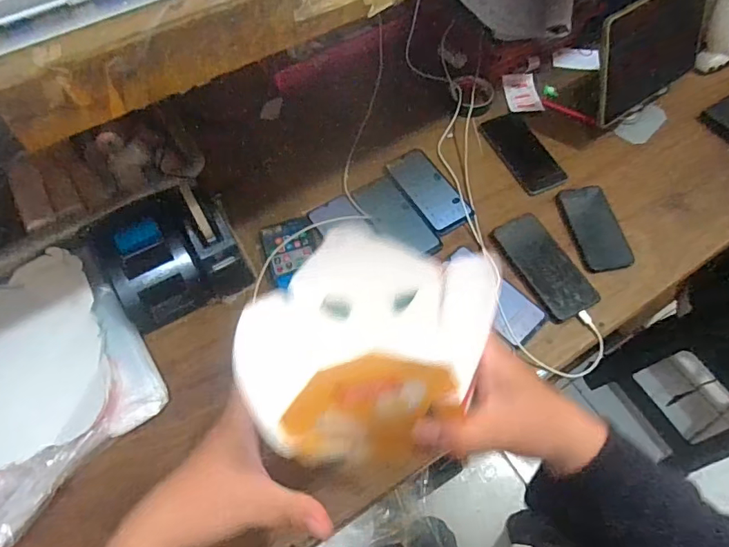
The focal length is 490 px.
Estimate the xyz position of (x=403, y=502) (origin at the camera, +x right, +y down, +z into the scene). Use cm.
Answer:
(7.9, 46.3, 98.8)

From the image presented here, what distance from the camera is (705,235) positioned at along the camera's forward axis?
0.76 meters

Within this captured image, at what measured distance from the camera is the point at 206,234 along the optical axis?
66.6 centimetres

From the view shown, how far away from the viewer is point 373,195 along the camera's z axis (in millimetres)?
766

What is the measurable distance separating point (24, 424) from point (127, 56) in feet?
1.54

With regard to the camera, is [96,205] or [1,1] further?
[96,205]

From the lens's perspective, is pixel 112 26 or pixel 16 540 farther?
pixel 16 540

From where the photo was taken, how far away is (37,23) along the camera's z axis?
1.216 feet

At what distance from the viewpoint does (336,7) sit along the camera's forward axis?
44.6 centimetres

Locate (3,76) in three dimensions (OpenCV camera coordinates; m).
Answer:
(-0.255, -0.139, 0.345)

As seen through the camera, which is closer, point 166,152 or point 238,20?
point 238,20

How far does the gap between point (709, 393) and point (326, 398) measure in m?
1.44

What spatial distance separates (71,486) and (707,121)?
112.1 cm

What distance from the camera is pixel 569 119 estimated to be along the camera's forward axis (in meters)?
0.83

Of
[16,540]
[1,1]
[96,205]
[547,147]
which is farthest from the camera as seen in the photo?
[547,147]

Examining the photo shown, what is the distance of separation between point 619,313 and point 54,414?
75.5 cm

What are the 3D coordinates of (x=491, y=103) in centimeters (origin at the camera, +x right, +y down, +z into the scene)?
(21.9, -29.3, 84.4)

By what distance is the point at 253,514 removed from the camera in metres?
0.28

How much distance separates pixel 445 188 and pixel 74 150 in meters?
0.55

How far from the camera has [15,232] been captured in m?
0.65

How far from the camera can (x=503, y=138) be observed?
821mm

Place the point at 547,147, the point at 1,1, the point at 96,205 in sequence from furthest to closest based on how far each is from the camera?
the point at 547,147
the point at 96,205
the point at 1,1

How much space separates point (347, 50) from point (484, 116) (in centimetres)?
26.4
